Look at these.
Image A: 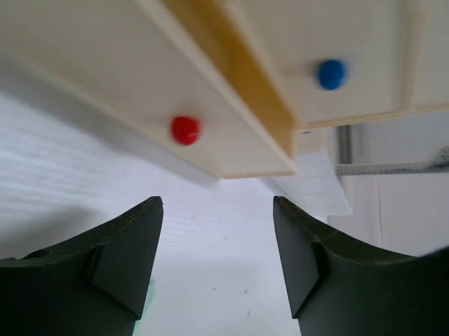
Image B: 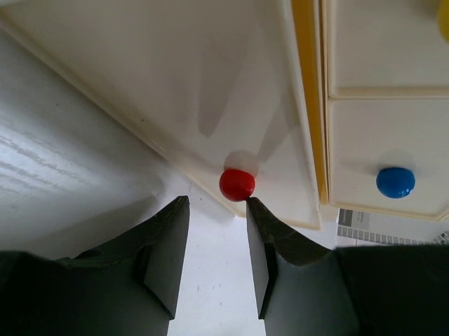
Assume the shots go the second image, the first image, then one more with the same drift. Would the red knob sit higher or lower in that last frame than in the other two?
Higher.
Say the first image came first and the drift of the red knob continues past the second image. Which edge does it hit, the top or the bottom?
The bottom.
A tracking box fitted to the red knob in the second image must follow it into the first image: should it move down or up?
Up.
